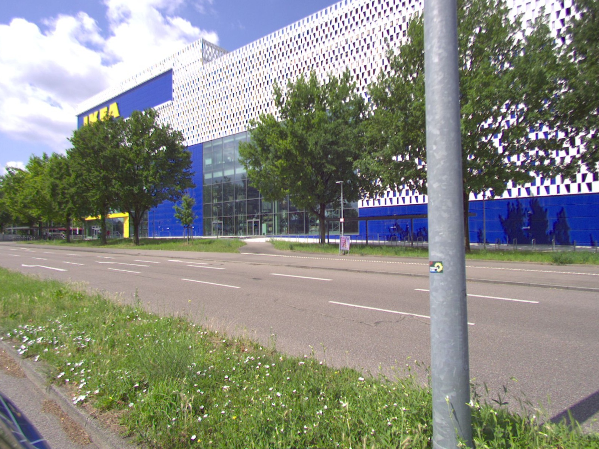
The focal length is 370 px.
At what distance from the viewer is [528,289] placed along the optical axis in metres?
10.8

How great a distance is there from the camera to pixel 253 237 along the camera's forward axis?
53.7m

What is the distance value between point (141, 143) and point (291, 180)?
20.6 meters

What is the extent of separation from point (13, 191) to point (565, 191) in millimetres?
74384

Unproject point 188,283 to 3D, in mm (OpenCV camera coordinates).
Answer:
(-3380, 1739, 11401)

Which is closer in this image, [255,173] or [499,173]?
[499,173]

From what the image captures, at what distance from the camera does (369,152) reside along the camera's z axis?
87.2ft

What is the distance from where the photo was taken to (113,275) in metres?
13.6

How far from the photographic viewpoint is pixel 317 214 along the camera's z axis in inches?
1254

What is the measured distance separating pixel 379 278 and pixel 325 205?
690 inches

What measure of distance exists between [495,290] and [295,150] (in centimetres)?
1749

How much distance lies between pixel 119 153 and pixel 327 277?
3245 cm

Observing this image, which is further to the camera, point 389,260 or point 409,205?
point 409,205

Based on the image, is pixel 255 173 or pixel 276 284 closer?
pixel 276 284

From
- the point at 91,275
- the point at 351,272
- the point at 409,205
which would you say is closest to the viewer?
the point at 91,275

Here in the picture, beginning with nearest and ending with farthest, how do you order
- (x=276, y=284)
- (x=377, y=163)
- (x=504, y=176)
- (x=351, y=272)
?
(x=276, y=284) → (x=351, y=272) → (x=504, y=176) → (x=377, y=163)

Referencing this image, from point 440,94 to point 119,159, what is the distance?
41242mm

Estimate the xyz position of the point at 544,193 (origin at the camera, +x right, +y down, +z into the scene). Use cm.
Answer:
(2093, -256, 3174)

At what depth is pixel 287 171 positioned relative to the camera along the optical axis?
26.3 metres

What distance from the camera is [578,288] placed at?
35.4 feet

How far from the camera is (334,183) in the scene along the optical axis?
2926 centimetres

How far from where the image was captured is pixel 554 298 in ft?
29.5

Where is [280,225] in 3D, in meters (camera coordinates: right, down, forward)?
(-3.71, 0.08, 72.93)
